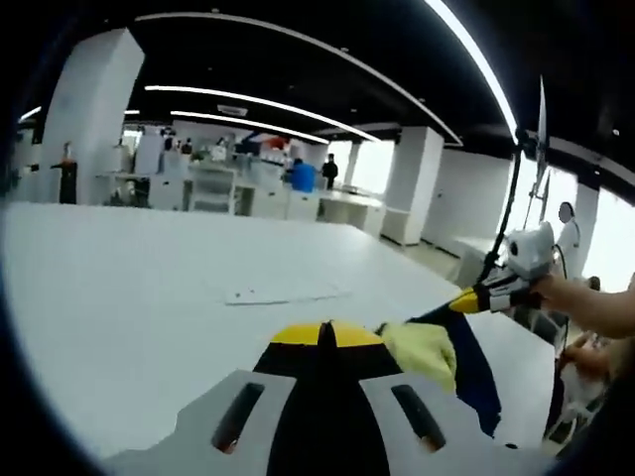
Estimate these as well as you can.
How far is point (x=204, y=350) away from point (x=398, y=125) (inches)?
209.4 inches
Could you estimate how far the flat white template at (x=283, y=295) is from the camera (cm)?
41.7 centimeters
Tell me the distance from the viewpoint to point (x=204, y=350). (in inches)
8.8 inches
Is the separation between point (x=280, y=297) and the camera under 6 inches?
no
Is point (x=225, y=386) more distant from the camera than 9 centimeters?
no
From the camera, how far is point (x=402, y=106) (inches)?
131.9 inches
